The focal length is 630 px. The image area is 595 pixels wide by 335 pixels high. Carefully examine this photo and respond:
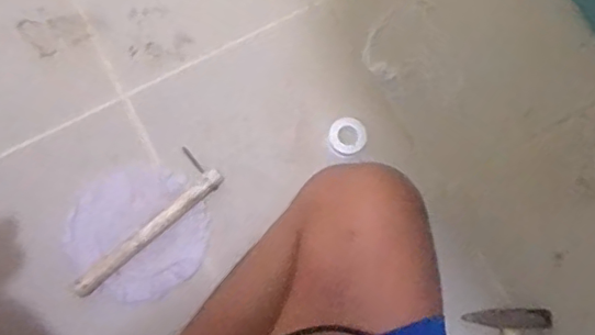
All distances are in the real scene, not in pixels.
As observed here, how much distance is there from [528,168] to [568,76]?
140 mm

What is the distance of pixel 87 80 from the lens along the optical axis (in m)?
0.870

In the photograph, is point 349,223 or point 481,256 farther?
point 481,256

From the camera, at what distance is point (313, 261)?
640 millimetres

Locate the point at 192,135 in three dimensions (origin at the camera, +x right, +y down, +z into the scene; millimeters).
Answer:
(-140, -42, 838)

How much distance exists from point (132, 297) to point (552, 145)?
0.593 m

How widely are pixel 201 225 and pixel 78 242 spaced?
15.4 centimetres

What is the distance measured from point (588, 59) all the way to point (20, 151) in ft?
2.568

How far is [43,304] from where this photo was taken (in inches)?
29.98

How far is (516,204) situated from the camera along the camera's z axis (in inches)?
33.42

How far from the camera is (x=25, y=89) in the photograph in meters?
0.919

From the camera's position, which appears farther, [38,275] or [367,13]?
[367,13]

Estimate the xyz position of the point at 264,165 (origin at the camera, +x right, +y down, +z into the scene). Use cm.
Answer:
(-4.4, -0.3, 82.6)

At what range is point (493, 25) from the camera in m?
0.879

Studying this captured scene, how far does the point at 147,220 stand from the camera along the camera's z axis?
2.626 ft

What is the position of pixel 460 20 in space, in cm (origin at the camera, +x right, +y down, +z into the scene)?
(22.8, -20.5, 87.8)

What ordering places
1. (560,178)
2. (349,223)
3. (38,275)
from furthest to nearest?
1. (560,178)
2. (38,275)
3. (349,223)

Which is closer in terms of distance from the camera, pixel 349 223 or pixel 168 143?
pixel 349 223

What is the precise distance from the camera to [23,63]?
0.903 meters

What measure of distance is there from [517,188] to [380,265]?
1.009 feet

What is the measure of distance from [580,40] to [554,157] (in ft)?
0.557

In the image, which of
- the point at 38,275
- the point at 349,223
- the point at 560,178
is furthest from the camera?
the point at 560,178

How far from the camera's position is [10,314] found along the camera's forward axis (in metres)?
0.756
